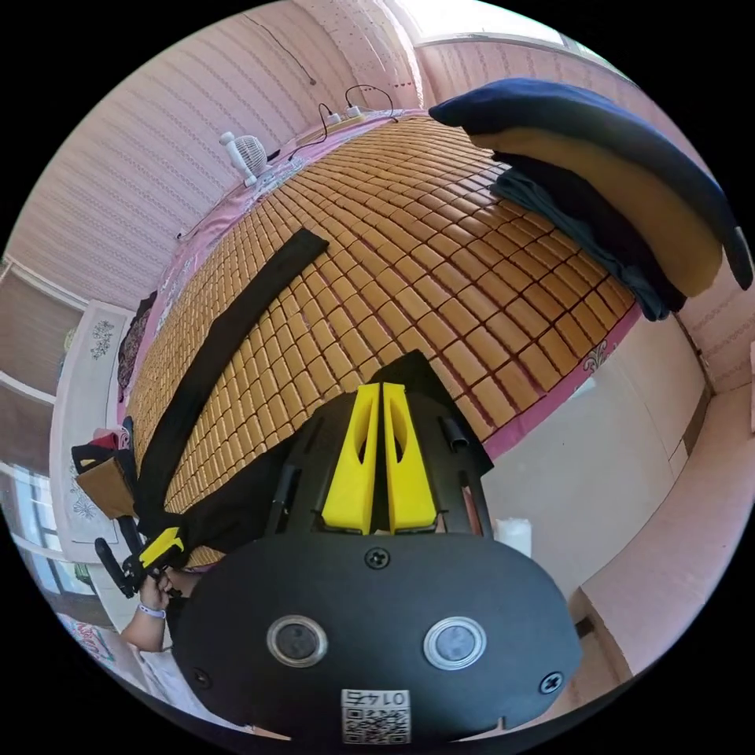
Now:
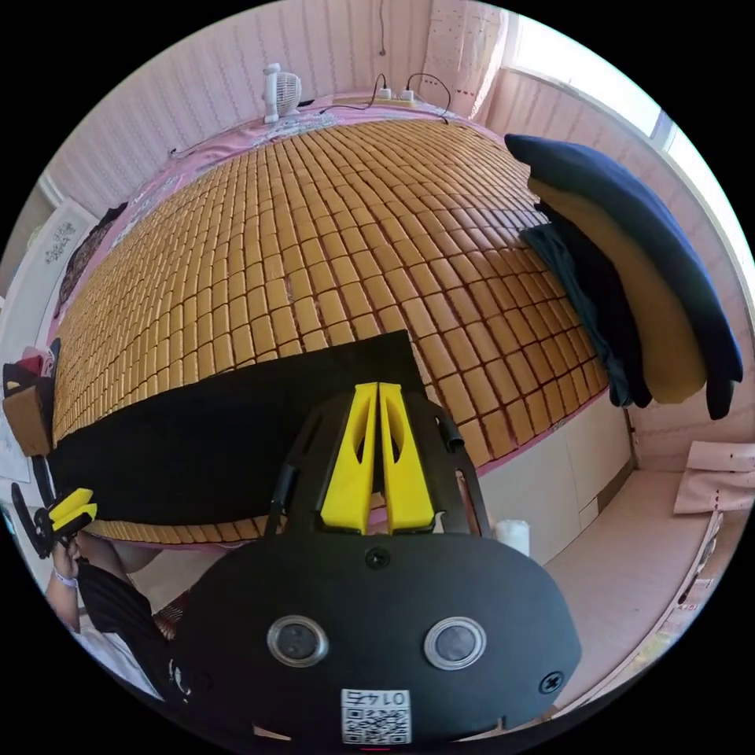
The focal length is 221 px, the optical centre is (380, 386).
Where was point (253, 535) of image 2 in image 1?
hidden
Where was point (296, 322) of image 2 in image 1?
[317, 343]
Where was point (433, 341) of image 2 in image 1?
[430, 318]
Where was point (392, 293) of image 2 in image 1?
[385, 292]
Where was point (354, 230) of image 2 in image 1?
[343, 252]
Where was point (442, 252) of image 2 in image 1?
[419, 239]
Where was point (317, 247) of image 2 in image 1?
[318, 278]
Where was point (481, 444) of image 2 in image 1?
[501, 400]
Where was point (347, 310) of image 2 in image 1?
[352, 319]
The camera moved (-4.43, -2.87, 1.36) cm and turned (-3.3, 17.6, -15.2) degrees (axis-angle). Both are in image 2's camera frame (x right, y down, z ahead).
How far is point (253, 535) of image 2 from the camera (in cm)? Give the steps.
Match in image 1: hidden, so can't triangulate
Depth ≈ 14.9 cm
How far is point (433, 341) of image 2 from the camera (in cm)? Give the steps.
Match in image 1: (430, 318)
Lens distortion: small
Without the rotation = (430, 318) rotated by (3.3, -17.6, 15.2) degrees = (380, 313)
Disparity in x = 380 − 433 = -53 px
Pixels from centre = 380 − 380 = 0 px
Depth = (focal length × move right − pixels from centre × move ahead) ÷ disparity = (221 × (-4.43) − 0 × 1.36) ÷ (-53) = (-979.03 − 0) ÷ (-53) = -979.03 ÷ (-53) = 18.5 cm
